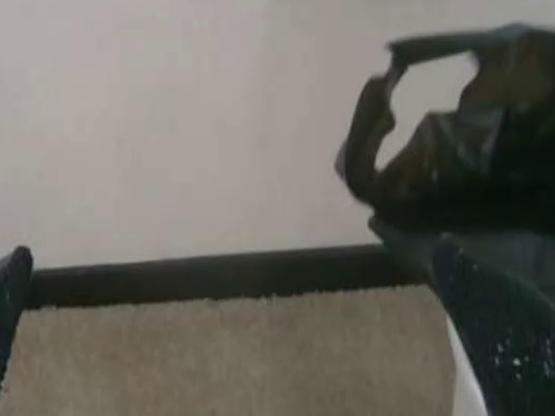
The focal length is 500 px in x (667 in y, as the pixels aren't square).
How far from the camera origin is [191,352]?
0.631 meters

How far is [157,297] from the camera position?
0.679 m

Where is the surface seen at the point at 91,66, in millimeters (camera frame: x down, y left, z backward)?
(-119, 208, -533)

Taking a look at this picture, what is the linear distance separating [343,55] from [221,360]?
31.0cm

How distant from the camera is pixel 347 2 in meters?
0.529

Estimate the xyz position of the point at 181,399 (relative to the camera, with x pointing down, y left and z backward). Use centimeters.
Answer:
(17.3, 11.6, -58.8)

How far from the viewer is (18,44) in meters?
0.513

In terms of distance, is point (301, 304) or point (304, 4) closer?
point (304, 4)

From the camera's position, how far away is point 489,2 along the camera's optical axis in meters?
0.543

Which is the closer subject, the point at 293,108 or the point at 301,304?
the point at 293,108

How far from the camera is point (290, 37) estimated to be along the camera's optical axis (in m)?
0.541

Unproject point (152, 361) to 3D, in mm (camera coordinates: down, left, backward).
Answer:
(148, 160, -621)

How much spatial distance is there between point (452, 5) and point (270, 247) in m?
0.297

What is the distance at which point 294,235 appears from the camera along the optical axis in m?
0.663

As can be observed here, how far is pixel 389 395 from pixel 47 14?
0.499 meters

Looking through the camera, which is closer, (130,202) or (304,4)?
(304,4)

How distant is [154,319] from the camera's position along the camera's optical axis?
66.3 cm

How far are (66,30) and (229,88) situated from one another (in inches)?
7.30

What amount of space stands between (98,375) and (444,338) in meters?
0.433

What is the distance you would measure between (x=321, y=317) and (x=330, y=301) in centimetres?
2.6

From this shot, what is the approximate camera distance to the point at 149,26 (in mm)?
520
